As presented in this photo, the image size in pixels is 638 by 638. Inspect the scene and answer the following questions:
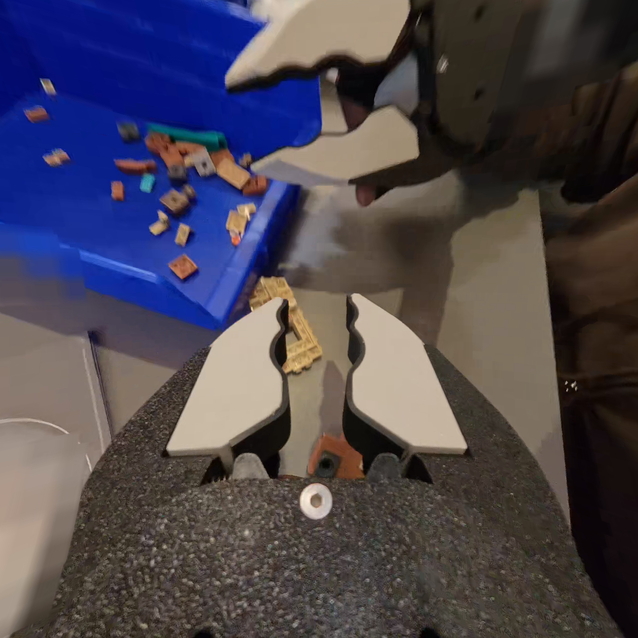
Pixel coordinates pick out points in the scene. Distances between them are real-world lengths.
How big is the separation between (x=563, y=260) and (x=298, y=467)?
1.084 feet

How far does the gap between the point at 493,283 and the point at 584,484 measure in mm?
193

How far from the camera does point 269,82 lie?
0.433ft

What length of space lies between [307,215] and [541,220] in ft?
0.96

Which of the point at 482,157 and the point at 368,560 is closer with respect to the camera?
the point at 368,560

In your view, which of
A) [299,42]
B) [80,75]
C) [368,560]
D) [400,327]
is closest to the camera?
[368,560]

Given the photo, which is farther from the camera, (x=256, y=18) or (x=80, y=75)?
(x=80, y=75)

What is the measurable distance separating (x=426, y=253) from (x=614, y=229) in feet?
0.54

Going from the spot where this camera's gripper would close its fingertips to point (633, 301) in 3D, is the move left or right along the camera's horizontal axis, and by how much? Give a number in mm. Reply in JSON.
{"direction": "right", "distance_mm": 261}

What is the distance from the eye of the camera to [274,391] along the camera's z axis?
0.252 feet

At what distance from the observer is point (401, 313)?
0.774ft

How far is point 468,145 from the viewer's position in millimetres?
146

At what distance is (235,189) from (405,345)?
23.6 cm

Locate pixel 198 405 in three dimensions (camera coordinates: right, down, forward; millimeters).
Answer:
(-33, 24, 73)

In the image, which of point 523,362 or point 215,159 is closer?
point 523,362

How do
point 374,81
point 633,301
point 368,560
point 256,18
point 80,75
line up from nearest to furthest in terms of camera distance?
1. point 368,560
2. point 374,81
3. point 256,18
4. point 633,301
5. point 80,75

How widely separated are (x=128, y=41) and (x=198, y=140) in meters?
0.08

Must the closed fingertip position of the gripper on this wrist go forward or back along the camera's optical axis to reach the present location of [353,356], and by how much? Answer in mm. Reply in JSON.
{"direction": "back", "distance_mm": 36}

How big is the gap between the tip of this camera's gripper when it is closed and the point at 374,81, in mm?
132

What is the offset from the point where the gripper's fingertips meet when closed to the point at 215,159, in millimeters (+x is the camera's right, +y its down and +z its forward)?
(-99, -145, 116)

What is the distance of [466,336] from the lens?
23.7 centimetres

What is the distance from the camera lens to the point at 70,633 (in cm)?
3.6

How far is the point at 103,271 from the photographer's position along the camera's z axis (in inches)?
4.92

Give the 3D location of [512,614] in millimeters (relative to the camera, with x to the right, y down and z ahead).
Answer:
(27, 42, 38)

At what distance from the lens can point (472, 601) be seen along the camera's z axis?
1.52 inches

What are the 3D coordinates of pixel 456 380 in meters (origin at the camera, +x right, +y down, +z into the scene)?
(0.041, 0.018, 0.080)

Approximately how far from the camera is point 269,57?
0.408 ft
